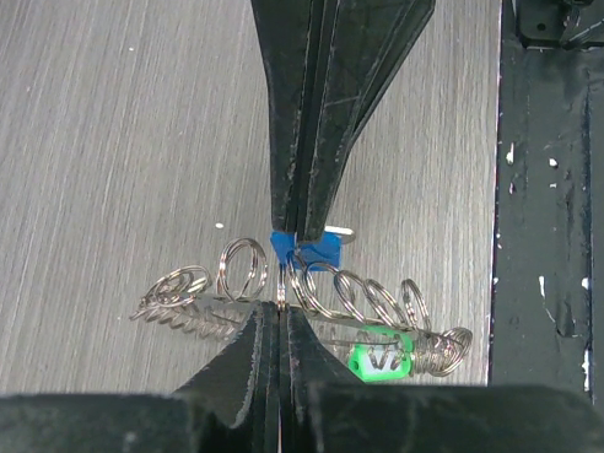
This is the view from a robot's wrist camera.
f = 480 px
**Please tell me the depth of the spot at pixel (183, 241) as seen from the camera. (Unit: centimeters)**
34.4

**Is the spot at pixel (459, 237) nearer the camera than the spot at pixel (254, 4) is? Reply YES or NO.**
NO

**Please determine how far apart the spot at pixel (316, 103) and the spot at pixel (479, 308) are. (Unit: centimeters)**
25.4

**Of the spot at pixel (316, 103) and the spot at pixel (9, 273), is the latter farther from the camera? Reply YES or NO.**
YES

**Taking 10 centimeters as the threshold, is the spot at pixel (479, 308) beyond it from the camera? Reply YES or NO.**
YES

**At what distance from the camera does the spot at pixel (198, 359) appear? (Unit: centimeters)**
31.9

